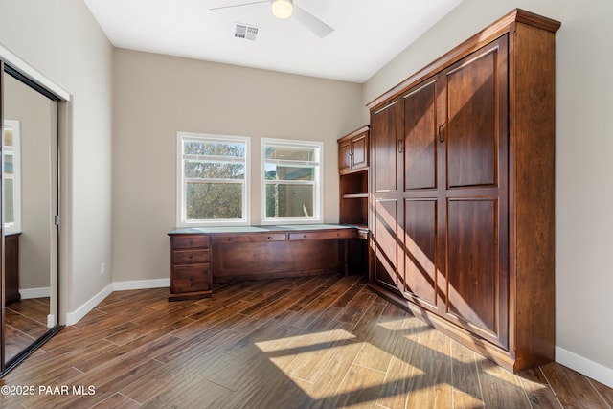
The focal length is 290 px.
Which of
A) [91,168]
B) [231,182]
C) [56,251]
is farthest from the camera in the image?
[231,182]

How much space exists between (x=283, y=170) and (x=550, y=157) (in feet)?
11.1

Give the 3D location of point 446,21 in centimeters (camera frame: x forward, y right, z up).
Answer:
(325, 156, 204)

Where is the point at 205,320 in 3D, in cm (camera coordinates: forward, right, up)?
(293, -102, -117)

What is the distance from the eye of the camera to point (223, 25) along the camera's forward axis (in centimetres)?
340

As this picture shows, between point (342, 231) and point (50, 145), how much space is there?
340cm

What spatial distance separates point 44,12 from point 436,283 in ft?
13.3

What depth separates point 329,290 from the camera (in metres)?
3.94

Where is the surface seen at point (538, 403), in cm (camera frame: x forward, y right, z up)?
(169, 135, -116)

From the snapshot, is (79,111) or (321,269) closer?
(79,111)

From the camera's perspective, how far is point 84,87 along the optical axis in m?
3.06

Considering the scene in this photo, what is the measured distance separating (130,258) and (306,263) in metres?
2.49

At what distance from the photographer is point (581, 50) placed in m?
2.01

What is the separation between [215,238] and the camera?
3.70 meters

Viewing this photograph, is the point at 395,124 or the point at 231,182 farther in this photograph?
the point at 231,182

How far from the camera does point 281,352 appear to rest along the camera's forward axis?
231 centimetres

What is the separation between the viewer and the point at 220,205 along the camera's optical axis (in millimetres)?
4379

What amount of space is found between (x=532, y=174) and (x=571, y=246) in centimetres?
57

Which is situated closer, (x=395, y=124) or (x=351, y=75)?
(x=395, y=124)

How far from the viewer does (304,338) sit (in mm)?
2547

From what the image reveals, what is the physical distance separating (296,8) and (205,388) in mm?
3071

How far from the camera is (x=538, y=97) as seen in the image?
2.09 metres

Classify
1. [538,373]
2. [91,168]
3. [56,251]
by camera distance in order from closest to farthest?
[538,373] → [56,251] → [91,168]
